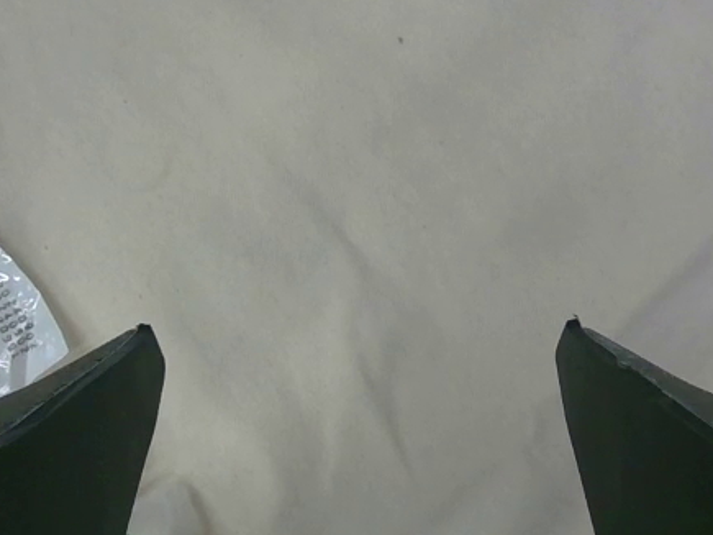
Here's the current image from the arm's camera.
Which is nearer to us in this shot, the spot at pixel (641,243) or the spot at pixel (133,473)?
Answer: The spot at pixel (133,473).
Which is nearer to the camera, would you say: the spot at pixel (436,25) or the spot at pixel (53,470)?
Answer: The spot at pixel (53,470).
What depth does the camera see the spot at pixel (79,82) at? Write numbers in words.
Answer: Twenty-six centimetres.
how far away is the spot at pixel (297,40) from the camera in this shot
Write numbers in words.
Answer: Twenty-seven centimetres.
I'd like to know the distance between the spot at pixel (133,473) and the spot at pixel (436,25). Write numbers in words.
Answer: Twenty centimetres.
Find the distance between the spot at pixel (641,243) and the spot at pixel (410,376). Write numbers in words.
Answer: Ten centimetres.
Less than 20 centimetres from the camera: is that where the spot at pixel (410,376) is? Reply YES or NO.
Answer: NO.
